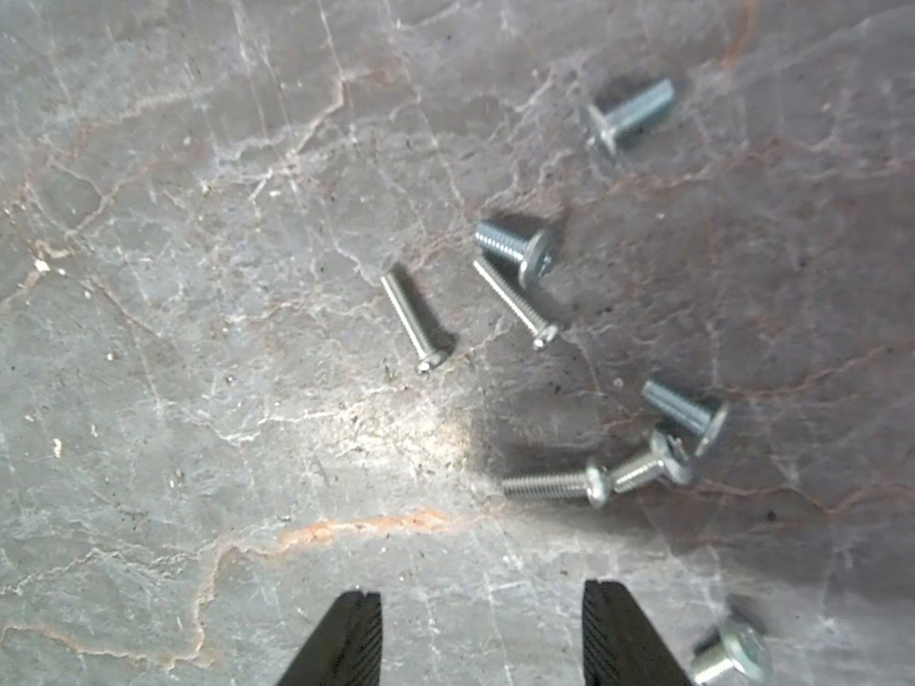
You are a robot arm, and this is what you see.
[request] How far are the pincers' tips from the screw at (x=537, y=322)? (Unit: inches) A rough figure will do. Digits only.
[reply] 2
